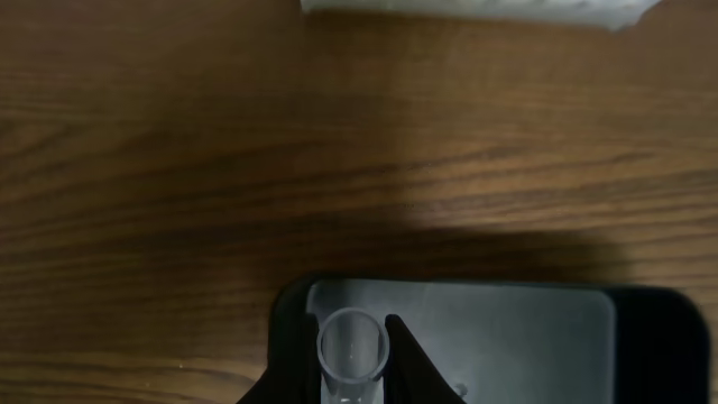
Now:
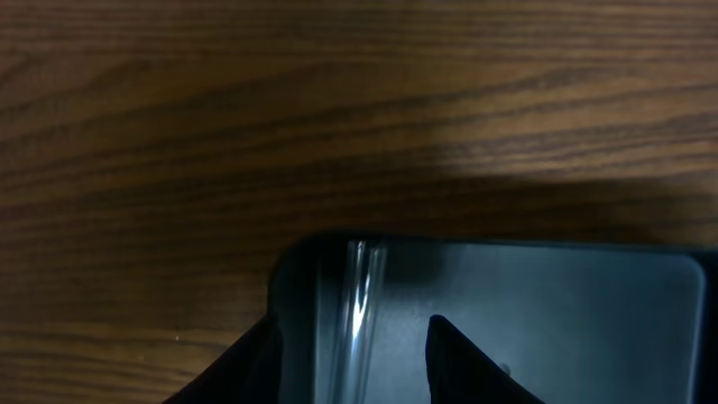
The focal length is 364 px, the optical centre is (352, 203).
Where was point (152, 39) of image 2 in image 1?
[174, 114]
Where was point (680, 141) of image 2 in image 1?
[588, 202]
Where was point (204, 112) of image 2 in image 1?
[215, 173]
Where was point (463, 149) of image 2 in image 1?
[425, 207]
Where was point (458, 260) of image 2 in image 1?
[422, 296]
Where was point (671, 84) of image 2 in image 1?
[579, 159]
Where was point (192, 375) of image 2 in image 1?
[194, 399]
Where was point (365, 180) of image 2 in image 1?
[346, 230]
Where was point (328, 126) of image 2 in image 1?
[317, 186]
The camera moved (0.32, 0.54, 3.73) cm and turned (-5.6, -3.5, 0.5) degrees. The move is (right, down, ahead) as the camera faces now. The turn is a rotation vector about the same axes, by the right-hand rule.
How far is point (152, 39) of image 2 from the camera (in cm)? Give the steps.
Match in image 1: (174, 114)
Lens distortion: small
Corrected for the turn = (174, 114) rotated by (5.6, 3.5, -0.5) degrees = (195, 80)
Disparity in x = 195 − 152 = 43 px
Pixels from centre = 195 − 352 = -157 px
Depth = (focal length × move right − pixels from centre × move ahead) / disparity = (364 × 0.32 − (-157) × 3.73) / 43 = (116.48 − (-585.61)) / 43 = 702.09 / 43 = 16.3 cm
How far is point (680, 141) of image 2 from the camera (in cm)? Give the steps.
Match in image 1: (588, 202)
Lens distortion: small
Corrected for the turn = (588, 202) rotated by (5.6, 3.5, -0.5) degrees = (622, 163)
Disparity in x = 622 − 680 = -58 px
Pixels from centre = 622 − 352 = 270 px
Depth = (focal length × move right − pixels from centre × move ahead) / disparity = (364 × 0.32 − 270 × 3.73) / (-58) = (116.48 − 1007.1) / (-58) = -890.62 / (-58) = 15.4 cm
